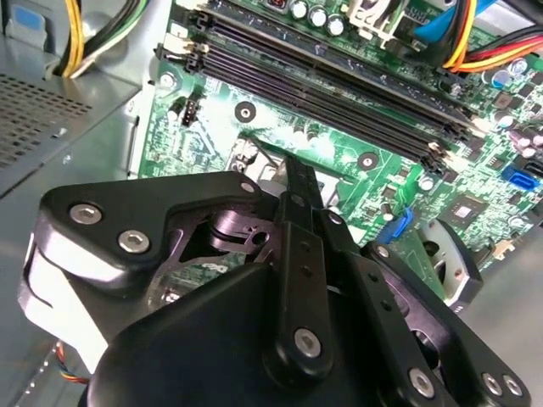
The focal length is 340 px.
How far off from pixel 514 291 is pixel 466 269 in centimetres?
11.0

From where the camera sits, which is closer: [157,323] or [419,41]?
[157,323]

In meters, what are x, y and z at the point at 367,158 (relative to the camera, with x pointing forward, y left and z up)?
(0.193, -0.056, 0.025)

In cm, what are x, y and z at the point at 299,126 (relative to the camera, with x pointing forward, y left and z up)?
(18.5, -1.6, 4.1)

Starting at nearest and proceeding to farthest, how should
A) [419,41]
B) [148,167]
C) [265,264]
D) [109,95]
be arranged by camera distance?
[265,264] < [419,41] < [109,95] < [148,167]

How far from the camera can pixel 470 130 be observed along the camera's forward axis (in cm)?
16.7

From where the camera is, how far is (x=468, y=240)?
8.67 inches

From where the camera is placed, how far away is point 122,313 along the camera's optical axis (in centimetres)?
6.7

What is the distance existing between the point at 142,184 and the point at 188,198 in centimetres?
1.3

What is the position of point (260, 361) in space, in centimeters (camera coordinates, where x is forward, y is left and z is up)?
(6.4, 0.2, -3.1)

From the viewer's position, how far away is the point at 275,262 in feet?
0.30

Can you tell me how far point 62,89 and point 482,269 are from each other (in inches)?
10.92

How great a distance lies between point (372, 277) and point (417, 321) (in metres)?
0.03

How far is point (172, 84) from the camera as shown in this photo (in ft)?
0.57

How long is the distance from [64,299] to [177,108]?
12.8 cm

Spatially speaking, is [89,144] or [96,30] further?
[96,30]

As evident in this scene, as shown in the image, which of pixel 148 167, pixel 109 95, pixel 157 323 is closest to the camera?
pixel 157 323

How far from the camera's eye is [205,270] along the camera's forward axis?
0.26 metres

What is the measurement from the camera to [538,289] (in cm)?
21.7

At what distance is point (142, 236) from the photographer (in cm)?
7.4

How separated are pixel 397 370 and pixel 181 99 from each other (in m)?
0.16

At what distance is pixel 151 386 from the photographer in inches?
2.03
